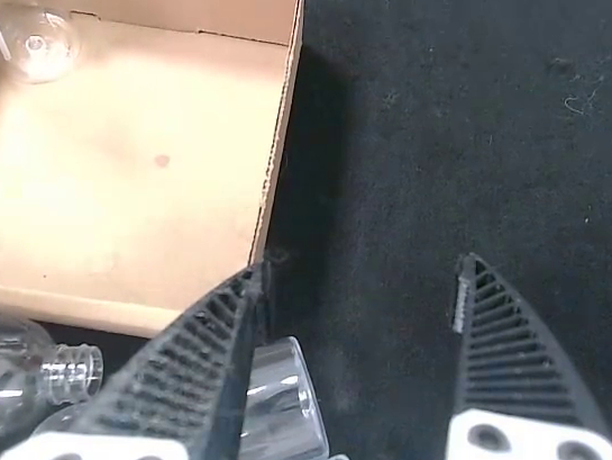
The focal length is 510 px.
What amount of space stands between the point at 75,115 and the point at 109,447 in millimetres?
195

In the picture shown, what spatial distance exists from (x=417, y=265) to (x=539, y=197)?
6.5 centimetres

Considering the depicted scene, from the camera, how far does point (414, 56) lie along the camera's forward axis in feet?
0.812

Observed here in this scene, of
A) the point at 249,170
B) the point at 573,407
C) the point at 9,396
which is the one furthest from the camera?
the point at 249,170

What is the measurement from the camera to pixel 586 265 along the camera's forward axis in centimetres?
21.4

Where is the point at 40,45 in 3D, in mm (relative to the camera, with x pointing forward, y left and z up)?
(244, 126, 88)

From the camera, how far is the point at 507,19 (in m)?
0.254

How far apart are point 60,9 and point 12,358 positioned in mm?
170

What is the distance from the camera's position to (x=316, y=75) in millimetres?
245

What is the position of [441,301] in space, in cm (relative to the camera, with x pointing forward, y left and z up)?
(21.1, -5.6, -3.0)

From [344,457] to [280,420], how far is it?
35mm

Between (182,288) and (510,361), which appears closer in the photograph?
(510,361)

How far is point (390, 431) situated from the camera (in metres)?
0.197

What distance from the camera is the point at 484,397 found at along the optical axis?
0.295 ft

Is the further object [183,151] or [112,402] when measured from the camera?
[183,151]

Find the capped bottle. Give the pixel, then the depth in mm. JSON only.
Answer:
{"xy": [35, 43], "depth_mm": 243}

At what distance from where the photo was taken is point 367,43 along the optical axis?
25.0 cm

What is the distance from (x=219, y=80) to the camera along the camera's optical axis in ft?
0.797

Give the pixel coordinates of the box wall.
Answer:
(272, 179)
